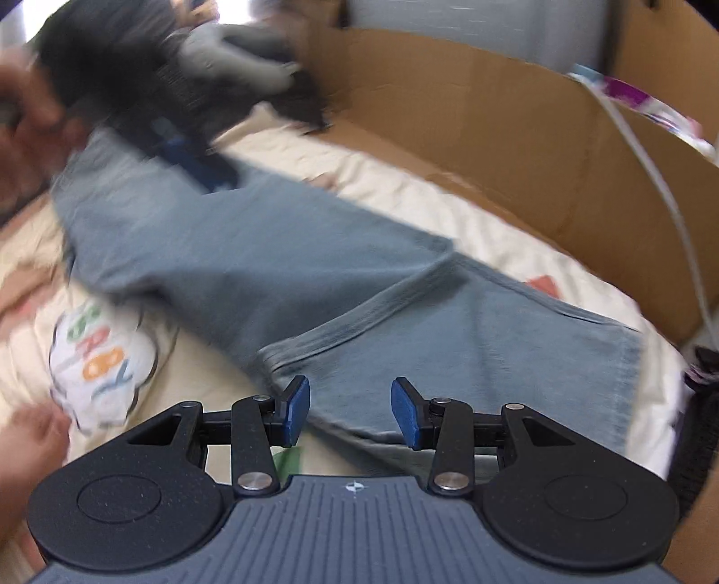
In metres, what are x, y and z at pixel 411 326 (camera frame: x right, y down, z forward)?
(0.042, 0.028, 0.266)

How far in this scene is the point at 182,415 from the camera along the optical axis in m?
0.075

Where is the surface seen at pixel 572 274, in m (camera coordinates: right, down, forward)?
(0.239, -0.021, 0.321)

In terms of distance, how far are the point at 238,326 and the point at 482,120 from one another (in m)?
0.417

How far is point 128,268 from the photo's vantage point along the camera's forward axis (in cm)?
29.7

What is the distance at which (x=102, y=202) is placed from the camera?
37.7cm

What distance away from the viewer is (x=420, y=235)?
0.335m

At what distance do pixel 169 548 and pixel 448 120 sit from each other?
556 mm

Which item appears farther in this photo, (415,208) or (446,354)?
(415,208)

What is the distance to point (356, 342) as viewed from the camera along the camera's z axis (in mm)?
254

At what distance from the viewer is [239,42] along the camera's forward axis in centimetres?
54.4

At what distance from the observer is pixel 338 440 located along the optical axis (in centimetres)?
20.4

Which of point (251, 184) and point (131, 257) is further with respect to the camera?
point (251, 184)

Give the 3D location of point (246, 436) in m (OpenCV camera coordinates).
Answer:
(-0.026, 0.033, 0.069)

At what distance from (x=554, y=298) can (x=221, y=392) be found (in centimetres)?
31.2

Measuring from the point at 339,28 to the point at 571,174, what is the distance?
54.8 centimetres

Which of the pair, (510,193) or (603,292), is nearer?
(603,292)

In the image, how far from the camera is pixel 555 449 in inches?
2.31

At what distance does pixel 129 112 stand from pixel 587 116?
0.428 metres

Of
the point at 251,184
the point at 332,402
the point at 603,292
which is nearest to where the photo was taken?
the point at 332,402

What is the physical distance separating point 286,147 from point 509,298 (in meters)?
0.387

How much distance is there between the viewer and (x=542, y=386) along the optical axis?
0.757 feet

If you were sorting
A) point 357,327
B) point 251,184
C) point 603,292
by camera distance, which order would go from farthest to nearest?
point 251,184
point 603,292
point 357,327
